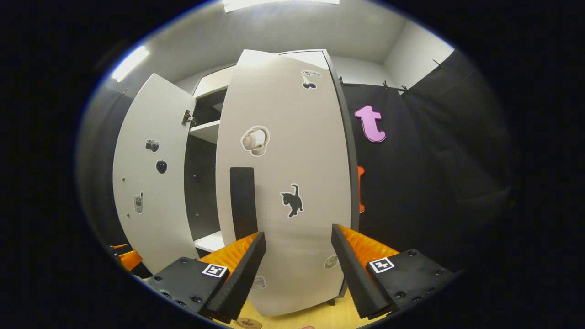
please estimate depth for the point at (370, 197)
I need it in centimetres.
75.2 cm.

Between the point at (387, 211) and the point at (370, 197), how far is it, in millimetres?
168 mm.

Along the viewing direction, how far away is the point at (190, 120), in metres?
0.435 m.

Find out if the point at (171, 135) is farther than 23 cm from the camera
Yes.

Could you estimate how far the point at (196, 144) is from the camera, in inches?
20.1 in.

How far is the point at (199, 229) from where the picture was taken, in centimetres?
48.5 cm.

